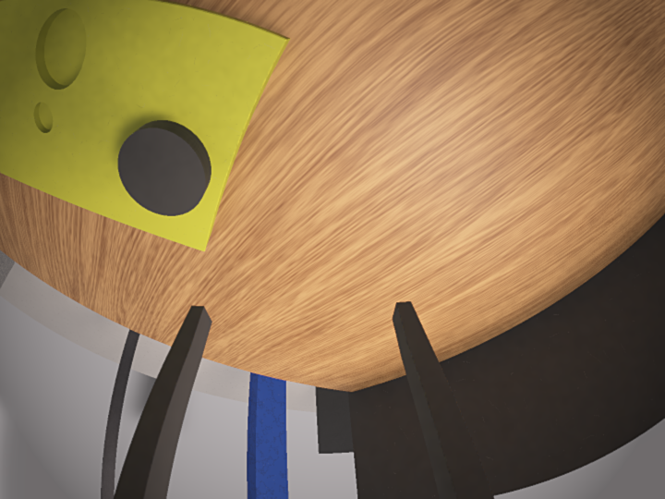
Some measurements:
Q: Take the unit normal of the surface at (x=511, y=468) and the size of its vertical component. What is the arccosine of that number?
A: 90 degrees
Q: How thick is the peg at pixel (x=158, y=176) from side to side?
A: 5.5 cm
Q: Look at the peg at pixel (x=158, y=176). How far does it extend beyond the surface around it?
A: 1.1 cm
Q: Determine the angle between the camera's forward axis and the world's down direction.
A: 47 degrees
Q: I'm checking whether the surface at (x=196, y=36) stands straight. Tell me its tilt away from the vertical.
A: 90 degrees
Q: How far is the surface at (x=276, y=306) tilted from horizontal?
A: 0 degrees
